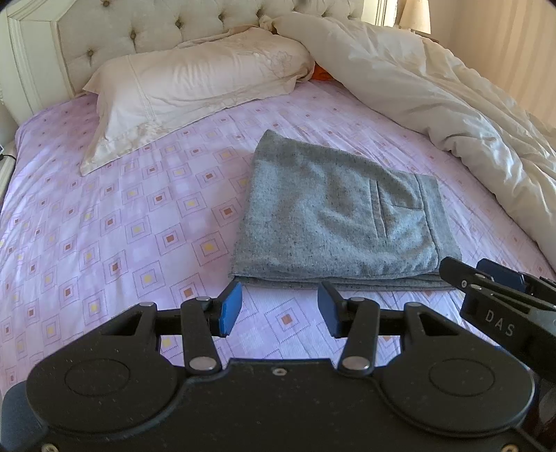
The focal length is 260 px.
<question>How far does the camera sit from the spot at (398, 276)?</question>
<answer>Around 257 millimetres.</answer>
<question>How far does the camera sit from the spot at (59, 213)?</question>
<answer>Around 333 millimetres.</answer>
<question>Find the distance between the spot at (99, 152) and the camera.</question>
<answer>Around 421 millimetres.</answer>
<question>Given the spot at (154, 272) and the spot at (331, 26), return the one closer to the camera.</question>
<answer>The spot at (154, 272).</answer>
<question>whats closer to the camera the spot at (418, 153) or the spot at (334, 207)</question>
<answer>The spot at (334, 207).</answer>
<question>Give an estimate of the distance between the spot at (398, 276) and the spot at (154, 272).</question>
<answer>Around 276 millimetres.</answer>
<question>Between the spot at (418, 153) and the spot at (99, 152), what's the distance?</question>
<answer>Around 651 millimetres.</answer>
